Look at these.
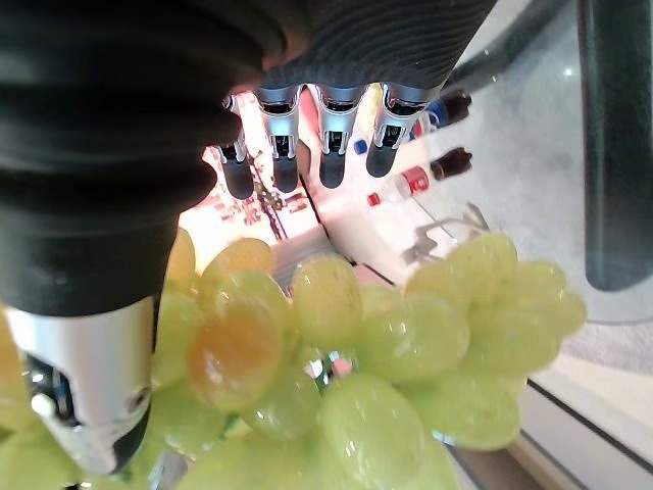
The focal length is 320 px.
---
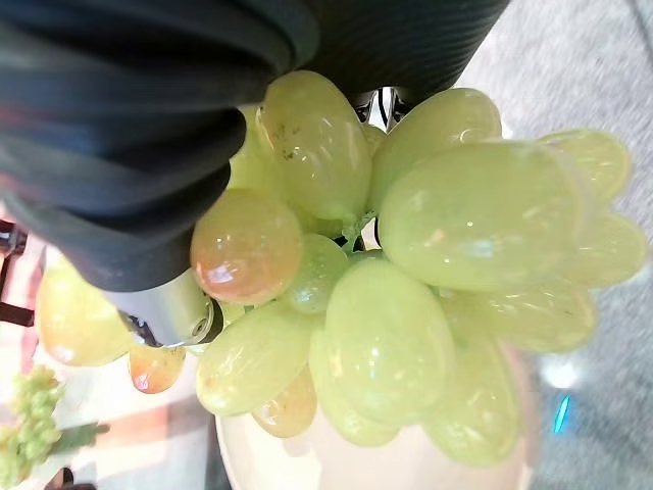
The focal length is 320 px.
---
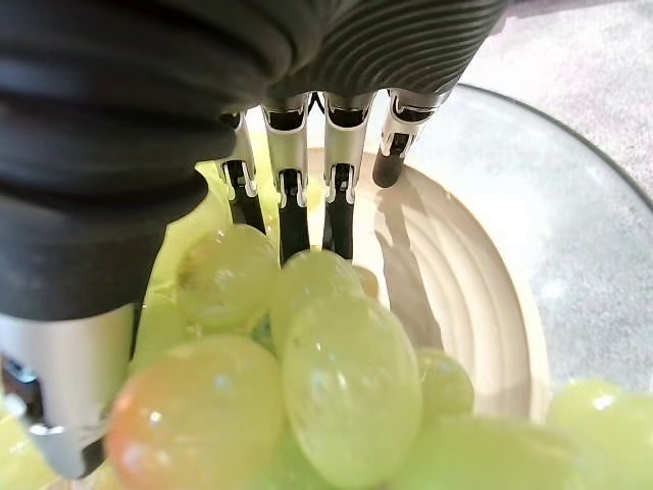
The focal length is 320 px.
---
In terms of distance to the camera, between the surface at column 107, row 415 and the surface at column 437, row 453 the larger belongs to the surface at column 107, row 415.
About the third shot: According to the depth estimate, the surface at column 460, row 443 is 6.1cm from the camera.
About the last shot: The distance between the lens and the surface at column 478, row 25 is 7.4cm.
